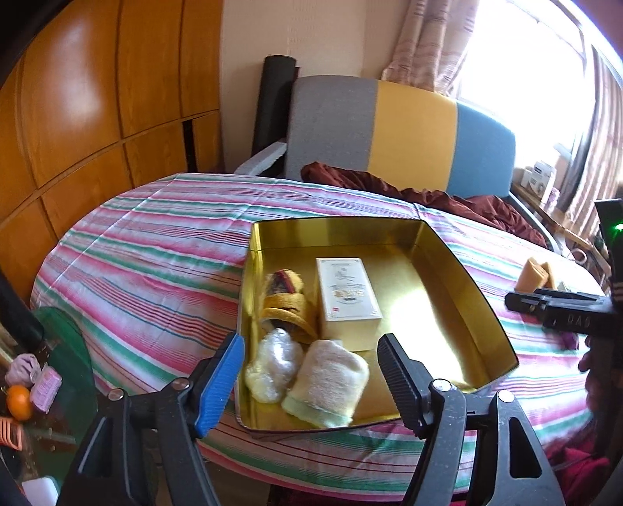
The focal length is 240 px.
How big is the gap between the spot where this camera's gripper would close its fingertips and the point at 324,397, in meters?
0.068

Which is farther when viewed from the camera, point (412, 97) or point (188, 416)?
point (412, 97)

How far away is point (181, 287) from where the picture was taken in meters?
0.302

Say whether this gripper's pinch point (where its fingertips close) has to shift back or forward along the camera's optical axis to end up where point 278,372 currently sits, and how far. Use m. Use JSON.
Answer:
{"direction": "forward", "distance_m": 0.059}

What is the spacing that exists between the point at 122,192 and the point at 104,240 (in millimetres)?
434

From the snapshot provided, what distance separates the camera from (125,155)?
0.609 metres

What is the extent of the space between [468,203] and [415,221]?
47.7 centimetres

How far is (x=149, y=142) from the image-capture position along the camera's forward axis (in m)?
0.705

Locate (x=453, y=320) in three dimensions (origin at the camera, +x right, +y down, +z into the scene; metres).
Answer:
(0.193, 0.065, 0.274)

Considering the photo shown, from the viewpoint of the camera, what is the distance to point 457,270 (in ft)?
0.932

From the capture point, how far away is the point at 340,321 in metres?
0.206

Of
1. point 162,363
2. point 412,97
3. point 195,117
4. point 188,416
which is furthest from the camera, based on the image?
point 195,117

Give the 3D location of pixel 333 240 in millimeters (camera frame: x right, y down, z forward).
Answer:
(37, -50, 374)

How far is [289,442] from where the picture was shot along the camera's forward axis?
0.565 feet

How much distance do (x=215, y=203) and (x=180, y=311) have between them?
299mm

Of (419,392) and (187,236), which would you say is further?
(187,236)

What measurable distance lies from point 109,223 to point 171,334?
1.435 feet

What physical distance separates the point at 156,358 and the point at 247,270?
150 millimetres

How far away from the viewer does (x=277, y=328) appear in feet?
0.714

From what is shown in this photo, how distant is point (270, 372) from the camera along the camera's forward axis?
7.45 inches

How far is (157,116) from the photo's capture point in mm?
686

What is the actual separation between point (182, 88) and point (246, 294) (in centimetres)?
114.5

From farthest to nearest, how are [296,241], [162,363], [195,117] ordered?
[195,117] > [296,241] > [162,363]

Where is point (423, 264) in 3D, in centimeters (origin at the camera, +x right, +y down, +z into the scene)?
(18.5, -1.4, 35.8)

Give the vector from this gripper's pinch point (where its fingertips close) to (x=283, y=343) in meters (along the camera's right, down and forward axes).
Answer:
(-0.024, 0.030, 0.080)

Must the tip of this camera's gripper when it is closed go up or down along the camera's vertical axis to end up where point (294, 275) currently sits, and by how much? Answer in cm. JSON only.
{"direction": "up", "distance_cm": 3.1}
